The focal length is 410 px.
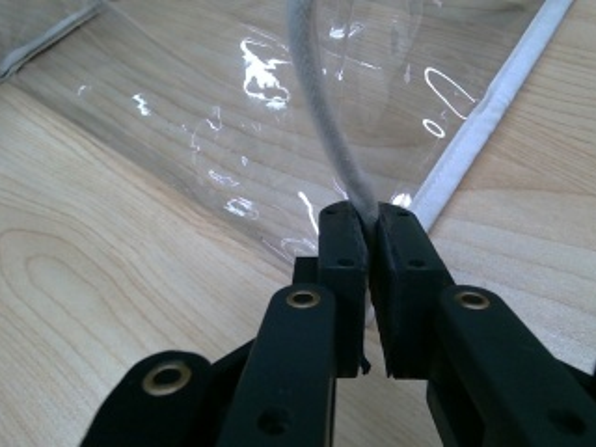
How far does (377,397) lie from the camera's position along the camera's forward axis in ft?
0.374

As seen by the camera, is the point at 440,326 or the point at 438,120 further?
the point at 438,120

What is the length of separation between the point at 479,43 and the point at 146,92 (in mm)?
162

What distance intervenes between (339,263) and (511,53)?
0.152 meters

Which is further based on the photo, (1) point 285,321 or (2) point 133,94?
(2) point 133,94

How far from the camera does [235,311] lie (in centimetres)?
13.6

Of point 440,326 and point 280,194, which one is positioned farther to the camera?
point 280,194

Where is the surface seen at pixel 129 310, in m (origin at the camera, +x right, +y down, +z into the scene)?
(-0.058, 0.030, 0.144)

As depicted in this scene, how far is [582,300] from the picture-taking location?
11.6 centimetres

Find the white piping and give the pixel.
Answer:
(323, 112)

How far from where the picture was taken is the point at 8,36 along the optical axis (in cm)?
25.3

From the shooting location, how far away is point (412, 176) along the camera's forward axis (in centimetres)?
15.1

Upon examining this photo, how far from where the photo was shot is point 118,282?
15.1 cm

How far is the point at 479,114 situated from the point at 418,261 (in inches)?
4.30

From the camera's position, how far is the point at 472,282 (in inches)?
4.96

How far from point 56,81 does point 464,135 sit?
0.693 ft

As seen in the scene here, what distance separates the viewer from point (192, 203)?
0.536 ft

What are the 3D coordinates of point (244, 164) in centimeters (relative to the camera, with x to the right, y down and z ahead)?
(-2.1, -2.4, 16.9)
